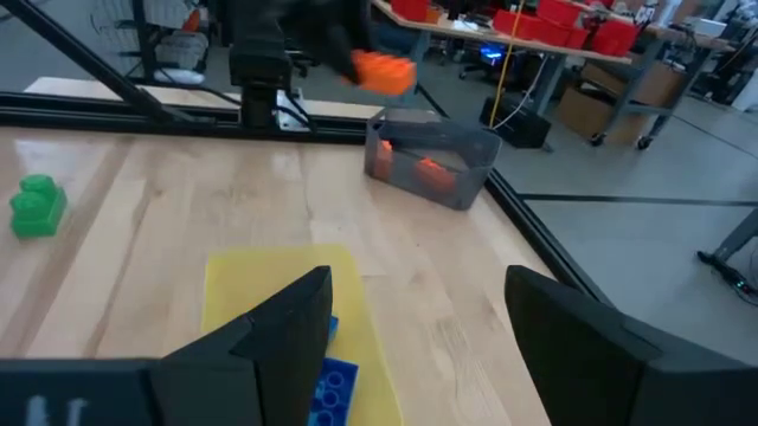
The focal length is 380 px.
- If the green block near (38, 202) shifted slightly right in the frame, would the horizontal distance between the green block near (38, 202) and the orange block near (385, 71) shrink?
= yes
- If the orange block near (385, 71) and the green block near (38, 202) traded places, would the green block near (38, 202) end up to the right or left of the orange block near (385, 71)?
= right
